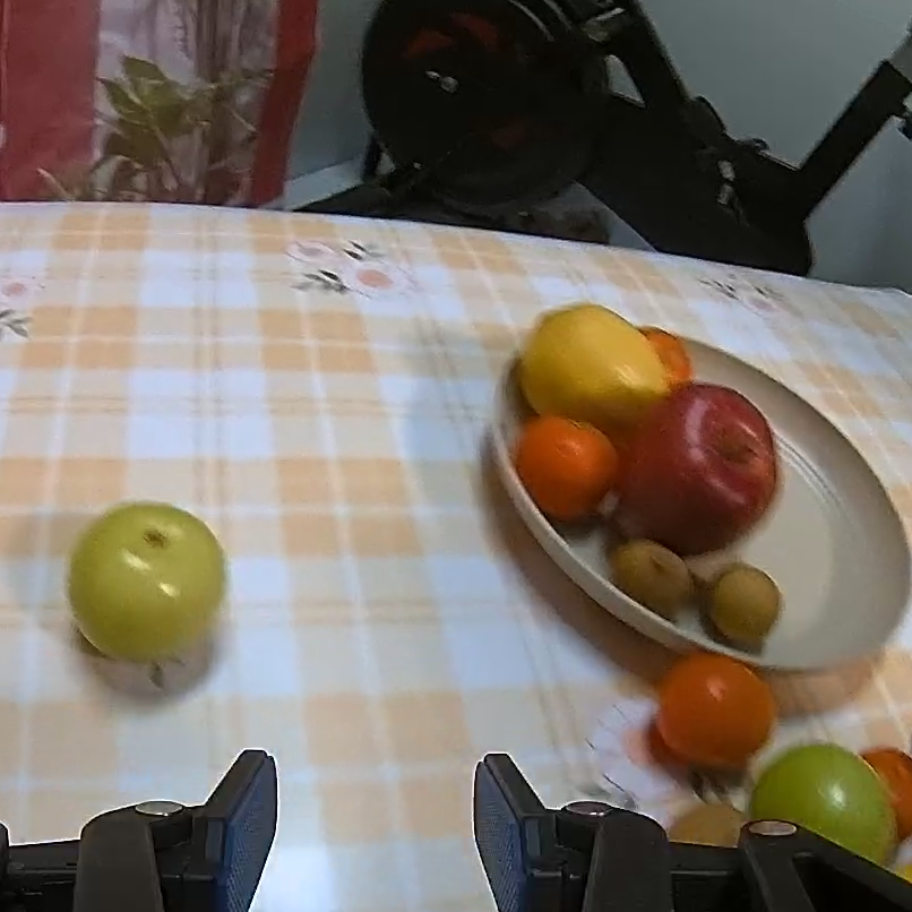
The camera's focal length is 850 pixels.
Which border of the image, right or left, is farther from the lone green apple? Answer: Right.
Swinging the camera left or right: which one points it more away from the lone green apple? Answer: Right.
